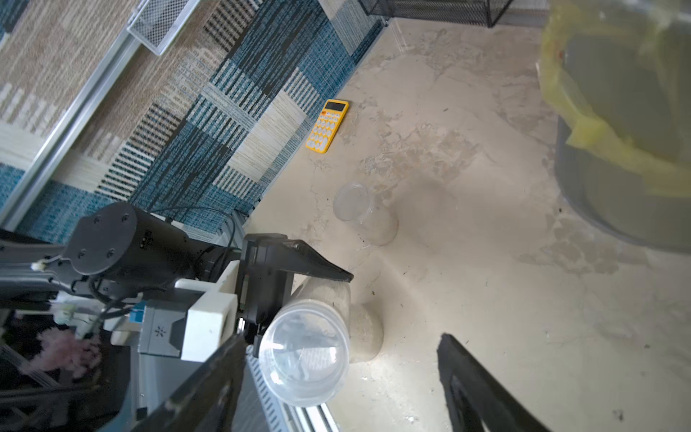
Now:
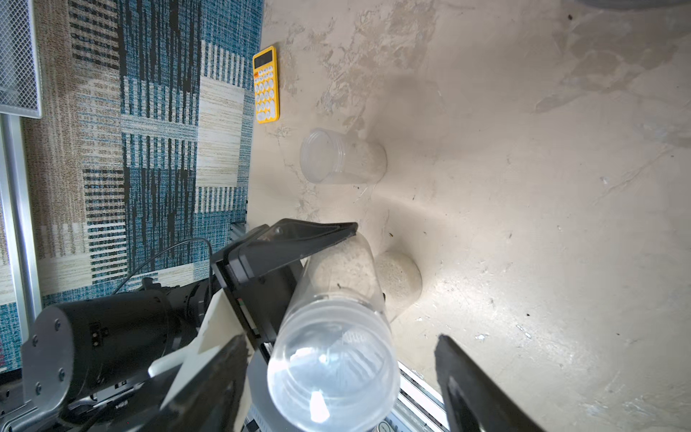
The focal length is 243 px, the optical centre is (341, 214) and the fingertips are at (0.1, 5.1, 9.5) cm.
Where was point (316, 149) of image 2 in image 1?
[351, 195]
